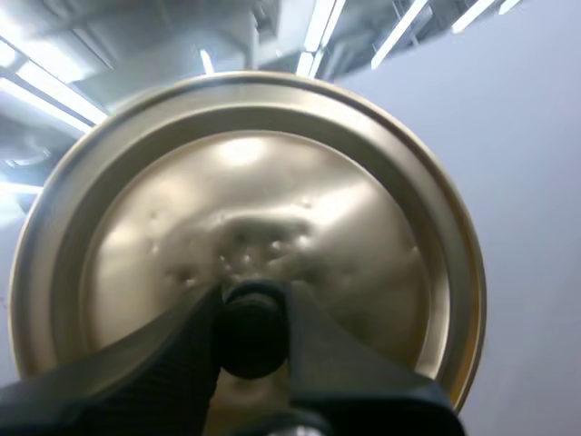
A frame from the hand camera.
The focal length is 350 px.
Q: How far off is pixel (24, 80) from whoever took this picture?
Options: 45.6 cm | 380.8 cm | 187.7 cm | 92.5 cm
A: 187.7 cm
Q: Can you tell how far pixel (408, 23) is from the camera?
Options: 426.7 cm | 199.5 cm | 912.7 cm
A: 426.7 cm
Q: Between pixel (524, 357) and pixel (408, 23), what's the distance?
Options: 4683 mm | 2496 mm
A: 4683 mm
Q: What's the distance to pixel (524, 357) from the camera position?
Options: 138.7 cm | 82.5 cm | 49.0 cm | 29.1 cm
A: 49.0 cm
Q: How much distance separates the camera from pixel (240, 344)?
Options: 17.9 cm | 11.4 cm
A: 11.4 cm
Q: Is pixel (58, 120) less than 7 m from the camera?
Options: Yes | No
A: Yes
